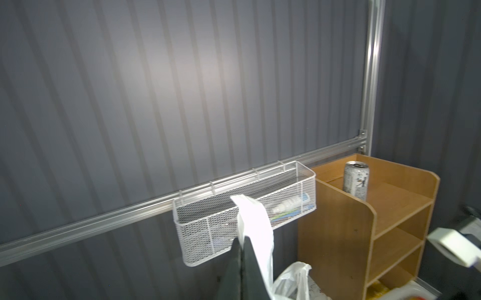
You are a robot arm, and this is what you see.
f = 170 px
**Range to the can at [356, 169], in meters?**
approximately 0.444 meters

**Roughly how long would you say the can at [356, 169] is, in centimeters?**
approximately 9.0 centimeters

